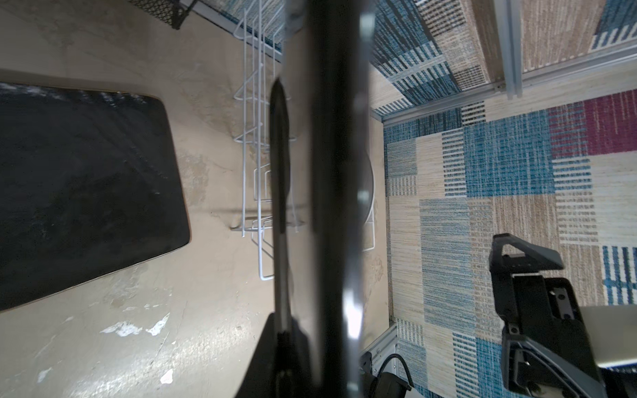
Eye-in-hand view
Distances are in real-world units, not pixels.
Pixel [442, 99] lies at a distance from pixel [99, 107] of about 90 cm.
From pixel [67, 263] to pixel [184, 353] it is 19 cm.
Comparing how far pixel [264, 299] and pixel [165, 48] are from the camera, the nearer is pixel [165, 48].
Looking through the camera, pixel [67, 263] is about 23 cm away.
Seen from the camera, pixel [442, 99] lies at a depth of 81 cm.
